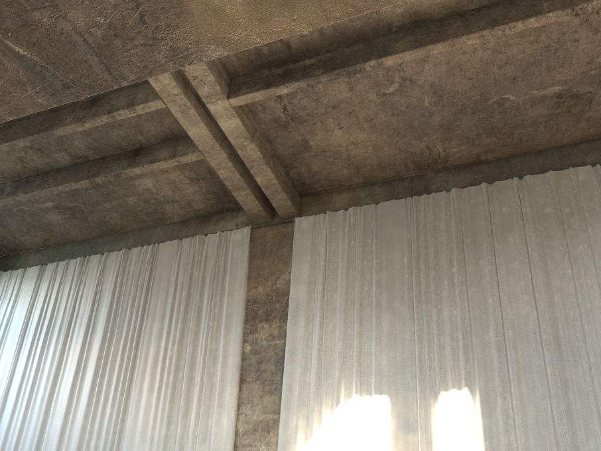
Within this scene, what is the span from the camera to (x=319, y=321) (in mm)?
11370

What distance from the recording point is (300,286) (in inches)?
475

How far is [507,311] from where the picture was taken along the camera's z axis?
10172 millimetres

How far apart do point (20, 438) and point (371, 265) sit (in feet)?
28.6

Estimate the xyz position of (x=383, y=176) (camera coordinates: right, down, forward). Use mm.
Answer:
(1782, -1045, 12898)

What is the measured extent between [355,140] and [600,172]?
4590 mm

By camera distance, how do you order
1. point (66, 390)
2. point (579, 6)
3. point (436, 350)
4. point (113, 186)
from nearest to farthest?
point (579, 6) → point (436, 350) → point (66, 390) → point (113, 186)

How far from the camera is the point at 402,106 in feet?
37.0

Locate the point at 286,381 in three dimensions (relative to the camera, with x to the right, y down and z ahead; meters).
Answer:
(-0.27, 2.99, 10.92)

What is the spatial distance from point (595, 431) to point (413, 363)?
120 inches

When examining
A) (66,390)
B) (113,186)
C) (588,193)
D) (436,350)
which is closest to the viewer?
(436,350)

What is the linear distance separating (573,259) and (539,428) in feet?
10.1

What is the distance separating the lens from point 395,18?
9.79 metres

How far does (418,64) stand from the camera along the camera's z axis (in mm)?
10490

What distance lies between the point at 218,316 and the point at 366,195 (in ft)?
13.7

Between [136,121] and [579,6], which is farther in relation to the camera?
[136,121]

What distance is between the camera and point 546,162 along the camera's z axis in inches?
467

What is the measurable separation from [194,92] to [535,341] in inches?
292

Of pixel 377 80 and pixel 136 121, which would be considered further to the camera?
pixel 136 121

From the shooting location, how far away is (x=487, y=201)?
11.6 metres

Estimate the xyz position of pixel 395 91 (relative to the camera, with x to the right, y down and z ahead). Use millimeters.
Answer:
(1716, -2380, 10998)

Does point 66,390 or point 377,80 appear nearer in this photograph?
point 377,80

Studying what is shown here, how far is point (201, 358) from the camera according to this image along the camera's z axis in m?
11.9
